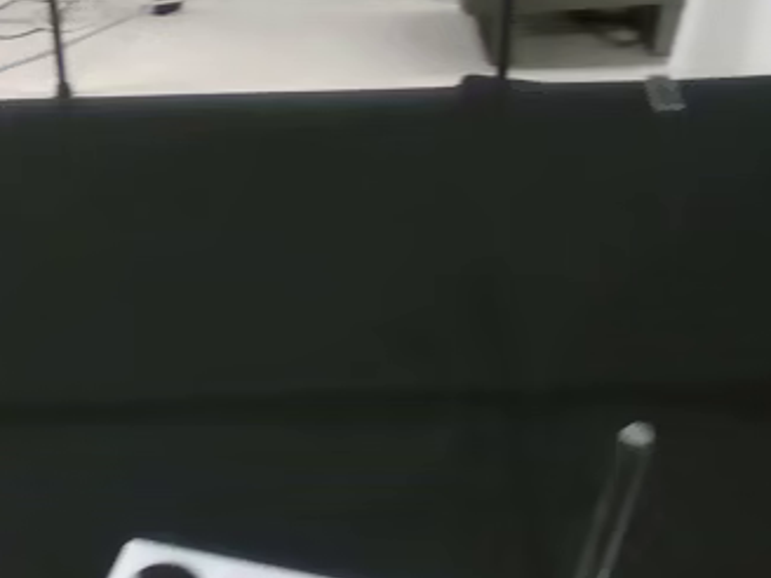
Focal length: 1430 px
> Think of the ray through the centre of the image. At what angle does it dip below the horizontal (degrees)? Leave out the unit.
37
